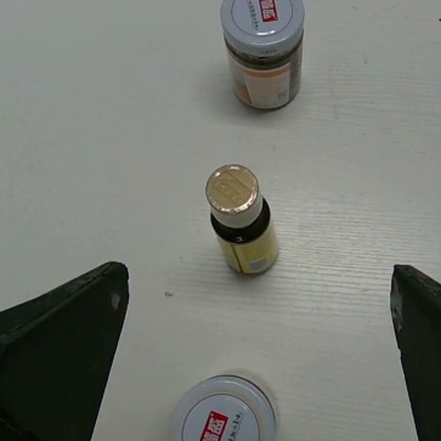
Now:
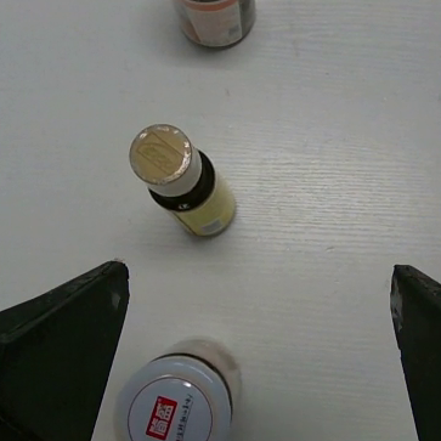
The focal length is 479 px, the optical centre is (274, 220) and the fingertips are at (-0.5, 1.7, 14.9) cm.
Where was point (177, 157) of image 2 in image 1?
[245, 191]
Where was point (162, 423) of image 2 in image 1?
[213, 436]
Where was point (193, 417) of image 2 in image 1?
[242, 432]
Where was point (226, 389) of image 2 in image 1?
[271, 410]
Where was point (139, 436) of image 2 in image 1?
out of view
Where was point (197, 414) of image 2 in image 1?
[246, 430]
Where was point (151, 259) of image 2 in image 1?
[199, 294]
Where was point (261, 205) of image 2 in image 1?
[301, 249]
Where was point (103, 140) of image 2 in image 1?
[163, 187]
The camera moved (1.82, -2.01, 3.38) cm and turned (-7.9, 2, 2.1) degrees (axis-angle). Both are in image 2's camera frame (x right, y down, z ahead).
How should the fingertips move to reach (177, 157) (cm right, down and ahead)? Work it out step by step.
Same point in image 1: (245, 191)
Lens distortion: small
Without the rotation = (245, 191) rotated by (7.9, -2, -2.1) degrees = (225, 125)
Shift in x = 225 - 177 = 48 px
Pixels from centre = 225 - 274 = -49 px
Depth = (focal length * move right - pixels from centre * move ahead) / shift = (479 * 1.82 - (-49) * 3.38) / 48 = (871.78 - (-165.62)) / 48 = 1037.4 / 48 = 21.6 cm
Right of the camera = (x - centre x) * depth / focal length = (177 - 274) * 21.6 / 479 = -4.4 cm
Down from the camera = (y - centre y) * depth / focal length = (157 - 220) * 21.6 / 479 = -2.8 cm
From the fingertips = (right, down, depth) - fingertips = (-4.4, -2.8, 21.6) - (-0.5, 1.7, 14.9) = (-3.9, -4.5, 6.7) cm
Between the fingers? no
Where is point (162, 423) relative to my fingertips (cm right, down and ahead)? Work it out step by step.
Same point in image 1: (213, 436)
Lens distortion: small
Without the rotation = (213, 436) rotated by (7.9, -2, -2.1) degrees = (206, 364)
Shift in y = 364 - 423 = -59 px
Pixels from centre = 364 - 220 = 144 px
Depth = (focal length * move down - pixels from centre * move ahead) / shift = (479 * (-2.01) - 144 * 3.38) / (-59) = (-962.79 - 486.72) / (-59) = -1449.51 / (-59) = 24.6 cm
Right of the camera = (x - centre x) * depth / focal length = (162 - 274) * 24.6 / 479 = -5.8 cm
Down from the camera = (y - centre y) * depth / focal length = (423 - 220) * 24.6 / 479 = 10.4 cm
From the fingertips = (right, down, depth) - fingertips = (-5.8, 10.4, 24.6) - (-0.5, 1.7, 14.9) = (-5.3, 8.7, 9.7) cm
Between the fingers? no
